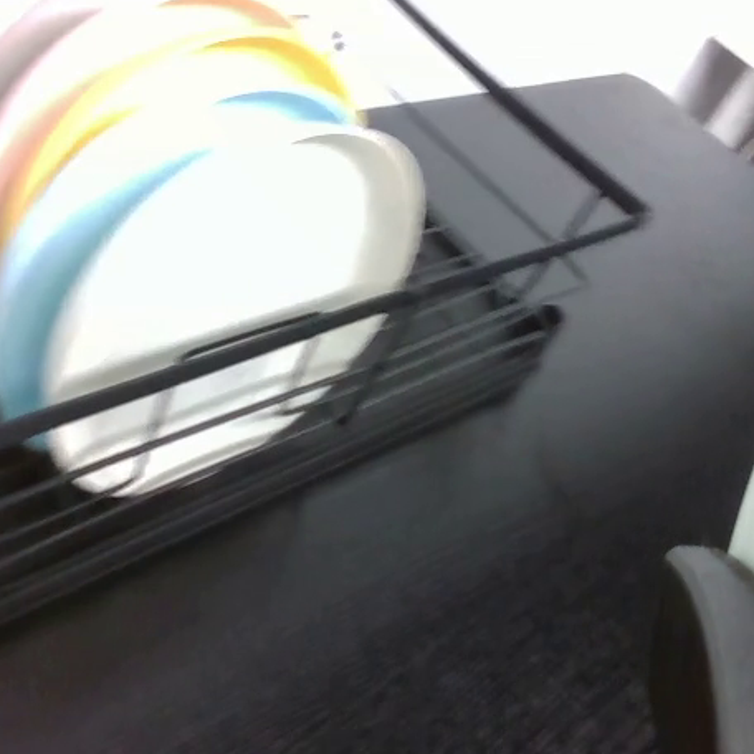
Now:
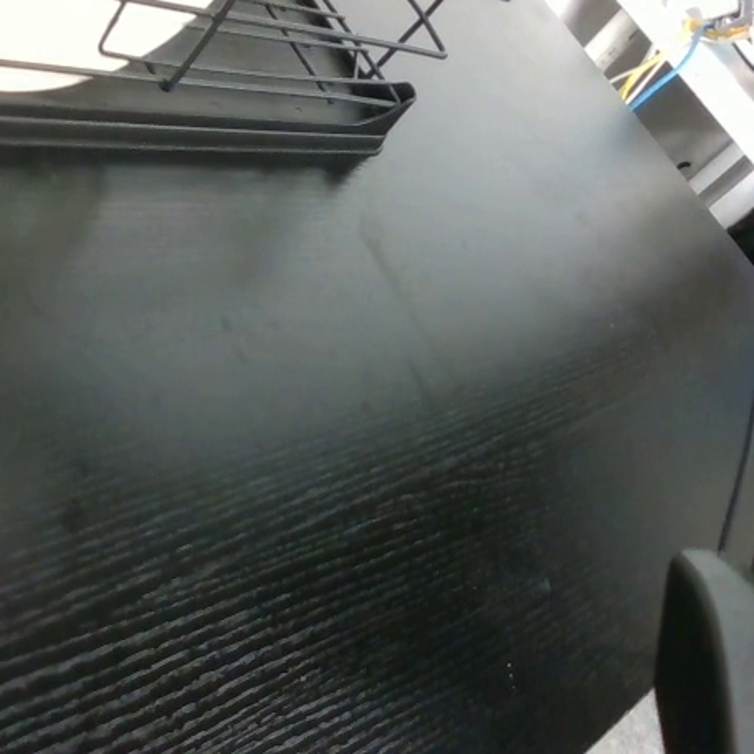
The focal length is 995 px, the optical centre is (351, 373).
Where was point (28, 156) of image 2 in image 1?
[238, 525]
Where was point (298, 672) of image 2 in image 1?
out of view
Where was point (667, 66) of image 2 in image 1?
out of view
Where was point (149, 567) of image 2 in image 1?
out of view
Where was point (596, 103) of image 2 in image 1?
[746, 205]
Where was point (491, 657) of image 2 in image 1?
out of view
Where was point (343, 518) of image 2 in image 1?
out of view
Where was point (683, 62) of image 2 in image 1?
out of view
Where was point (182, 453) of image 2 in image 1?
out of view
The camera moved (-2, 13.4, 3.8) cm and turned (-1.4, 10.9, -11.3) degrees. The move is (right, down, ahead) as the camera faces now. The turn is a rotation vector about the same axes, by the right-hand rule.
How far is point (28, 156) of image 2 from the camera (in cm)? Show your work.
Match in image 1: (238, 525)
Lens distortion: small
Corrected for the turn = (238, 525) rotated by (1.4, -10.9, 11.3) degrees = (15, 461)
Disparity in y = 461 - 156 = 305 px
Pixels from centre = 461 - 373 = 88 px
Depth = (focal length × move down - pixels from centre × move ahead) / disparity = (995 × 13.4 - 88 × 3.8) / 305 = (13333 - 334.4) / 305 = 12998.6 / 305 = 42.6 cm
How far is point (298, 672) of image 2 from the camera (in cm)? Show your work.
Match in image 1: out of view, so can't triangulate
Estimated depth ≈ 35.4 cm
